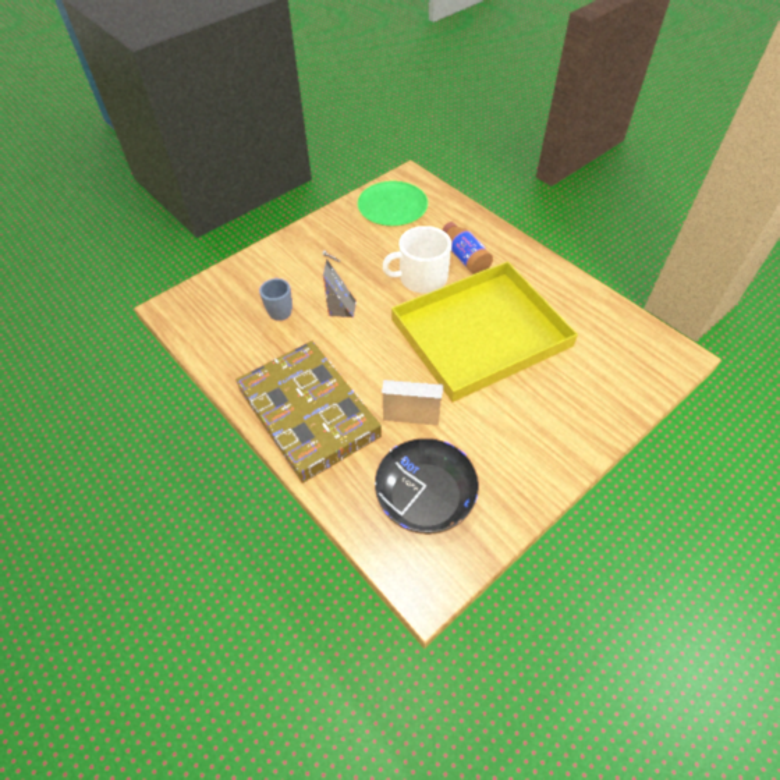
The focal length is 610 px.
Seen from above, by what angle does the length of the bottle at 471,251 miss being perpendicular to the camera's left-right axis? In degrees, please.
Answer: 28°
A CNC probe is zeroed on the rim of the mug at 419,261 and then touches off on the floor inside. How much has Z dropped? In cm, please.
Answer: 7.4 centimeters
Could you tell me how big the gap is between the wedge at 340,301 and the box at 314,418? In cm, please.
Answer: 8.4 centimeters
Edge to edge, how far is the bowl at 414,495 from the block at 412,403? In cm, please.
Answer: 4.7 centimeters
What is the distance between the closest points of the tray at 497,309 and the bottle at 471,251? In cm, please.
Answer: 2.0 centimeters
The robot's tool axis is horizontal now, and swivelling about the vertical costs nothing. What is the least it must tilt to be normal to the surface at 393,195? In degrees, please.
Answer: 90°
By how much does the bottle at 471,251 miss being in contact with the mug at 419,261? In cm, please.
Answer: 2.5 centimeters
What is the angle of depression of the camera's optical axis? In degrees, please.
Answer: 54°
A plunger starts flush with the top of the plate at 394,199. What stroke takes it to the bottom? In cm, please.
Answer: 0.8 centimeters
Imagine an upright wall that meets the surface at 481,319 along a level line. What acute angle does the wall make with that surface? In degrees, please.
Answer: 90°
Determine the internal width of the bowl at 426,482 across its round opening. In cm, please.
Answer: 13.9 centimeters
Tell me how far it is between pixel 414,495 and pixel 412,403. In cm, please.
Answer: 13.1 centimeters
